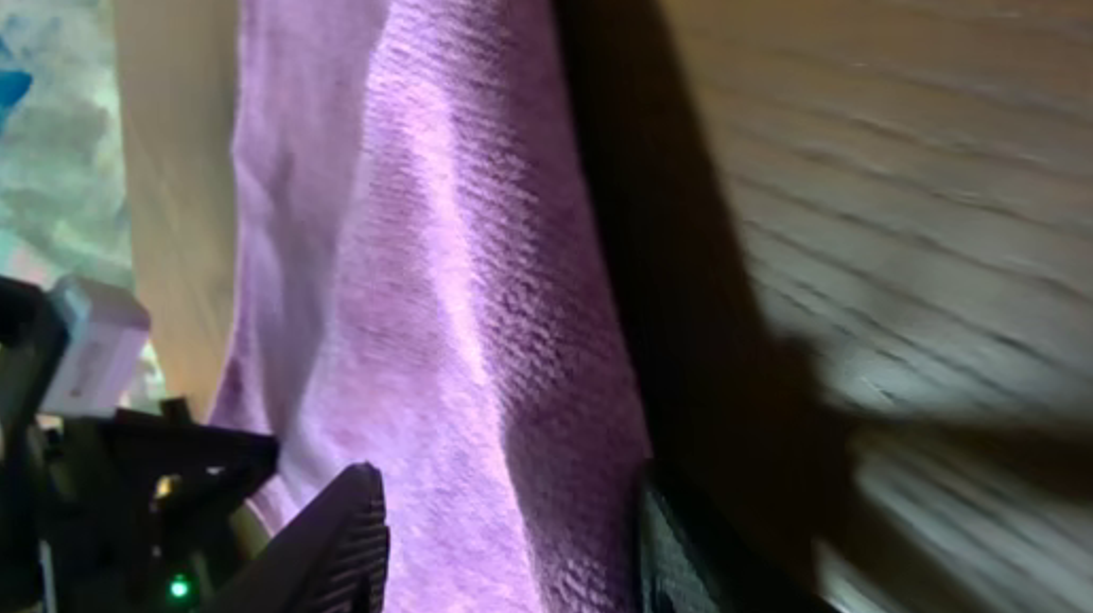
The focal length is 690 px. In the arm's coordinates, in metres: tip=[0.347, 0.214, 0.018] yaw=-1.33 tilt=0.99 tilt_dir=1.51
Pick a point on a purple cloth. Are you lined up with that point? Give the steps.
Purple cloth: at (427, 361)
Going straight down, the gripper lands at: (557, 491)
Offset right in the picture ≈ -0.064 m
Offset up in the picture ≈ -0.001 m
Picture right, in the arm's axes = (cos(yaw), sin(yaw)) = (cos(-1.33), sin(-1.33)) = (0.238, -0.971)
Picture up, in the arm's axes = (-sin(yaw), cos(yaw)) = (0.971, 0.238)
Move = offset right × picture right + offset up × picture up = -0.064 × (0.238, -0.971) + (-0.001) × (0.971, 0.238) = (-0.016, 0.062) m
Target = tip + move = (0.347, 0.214) + (-0.016, 0.062) = (0.331, 0.276) m
Distance to move = √((-0.016)² + 0.062²) = 0.064 m
Lined up (within 0.02 m)? 0.064 ≥ 0.02, so no
